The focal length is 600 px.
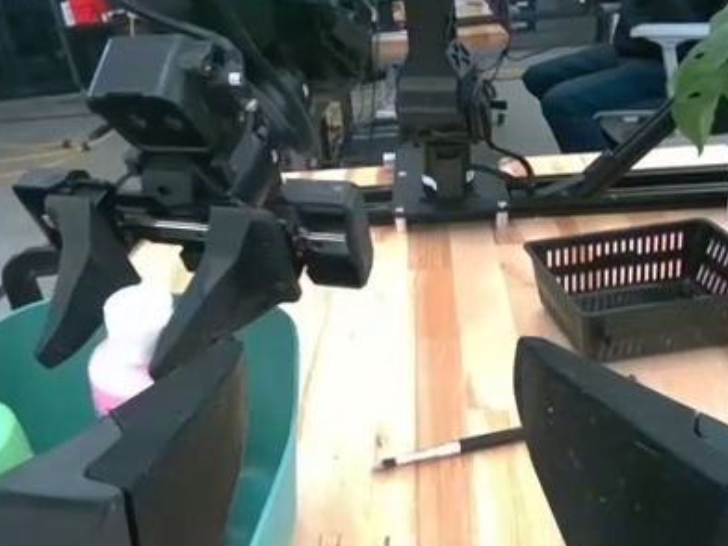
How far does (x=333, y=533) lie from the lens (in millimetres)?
336

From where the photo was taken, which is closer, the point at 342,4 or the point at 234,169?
the point at 234,169

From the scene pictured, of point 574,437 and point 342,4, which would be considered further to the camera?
point 342,4

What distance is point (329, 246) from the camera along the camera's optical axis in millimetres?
272

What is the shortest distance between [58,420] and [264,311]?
0.18 metres

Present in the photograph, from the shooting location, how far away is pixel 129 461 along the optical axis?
6.2 cm

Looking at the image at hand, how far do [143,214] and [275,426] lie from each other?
0.475 feet

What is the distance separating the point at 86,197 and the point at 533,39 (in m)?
2.35

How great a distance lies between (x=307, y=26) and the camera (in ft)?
1.12

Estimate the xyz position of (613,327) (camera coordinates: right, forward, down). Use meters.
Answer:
(0.169, 0.416, 0.037)

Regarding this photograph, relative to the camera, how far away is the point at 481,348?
18.51 inches

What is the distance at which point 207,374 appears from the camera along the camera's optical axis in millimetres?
87

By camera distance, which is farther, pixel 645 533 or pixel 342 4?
pixel 342 4

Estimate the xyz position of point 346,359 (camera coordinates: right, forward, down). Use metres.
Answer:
(-0.014, 0.474, 0.067)

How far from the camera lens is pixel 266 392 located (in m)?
0.35

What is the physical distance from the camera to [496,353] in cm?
46.2

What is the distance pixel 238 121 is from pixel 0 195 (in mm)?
3819

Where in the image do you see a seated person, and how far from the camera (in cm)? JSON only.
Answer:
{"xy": [650, 4], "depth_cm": 181.2}
